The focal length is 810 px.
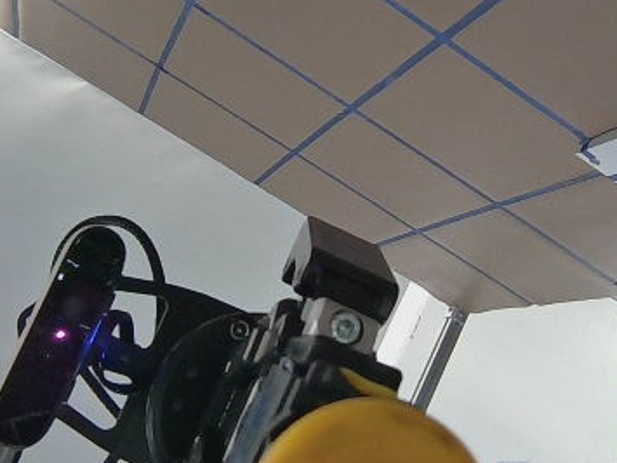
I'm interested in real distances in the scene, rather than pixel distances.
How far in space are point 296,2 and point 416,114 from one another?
0.202 m

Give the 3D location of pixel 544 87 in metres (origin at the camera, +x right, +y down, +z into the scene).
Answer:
(0.235, -0.143, 0.804)

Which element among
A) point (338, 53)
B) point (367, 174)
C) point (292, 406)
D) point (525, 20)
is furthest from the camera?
point (367, 174)

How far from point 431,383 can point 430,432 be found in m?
1.534

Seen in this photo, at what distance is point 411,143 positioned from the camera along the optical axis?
3.436ft

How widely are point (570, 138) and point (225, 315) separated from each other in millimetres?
658

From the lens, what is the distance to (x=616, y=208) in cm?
95.4

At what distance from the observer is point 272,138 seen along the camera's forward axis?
1244 mm

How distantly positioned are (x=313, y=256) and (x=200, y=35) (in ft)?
2.854

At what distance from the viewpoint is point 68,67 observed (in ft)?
4.528

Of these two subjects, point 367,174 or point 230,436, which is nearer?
point 230,436

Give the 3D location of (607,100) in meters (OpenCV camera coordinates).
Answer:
(0.287, -0.126, 0.775)

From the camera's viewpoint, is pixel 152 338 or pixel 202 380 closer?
pixel 202 380

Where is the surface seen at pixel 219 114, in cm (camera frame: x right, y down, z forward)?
(-13.8, -18.2, 125.4)

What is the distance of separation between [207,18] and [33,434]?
0.755m

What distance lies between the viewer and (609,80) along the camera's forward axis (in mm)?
750

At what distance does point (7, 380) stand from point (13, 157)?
2.122m

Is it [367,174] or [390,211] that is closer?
[367,174]

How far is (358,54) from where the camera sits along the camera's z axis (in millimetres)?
913

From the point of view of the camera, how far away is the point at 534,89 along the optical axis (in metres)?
0.817

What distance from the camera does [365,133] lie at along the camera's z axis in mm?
1081

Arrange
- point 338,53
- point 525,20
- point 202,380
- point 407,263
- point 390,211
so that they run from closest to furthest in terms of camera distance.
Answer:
point 202,380 < point 525,20 < point 338,53 < point 390,211 < point 407,263

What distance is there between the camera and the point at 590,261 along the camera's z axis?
44.05 inches
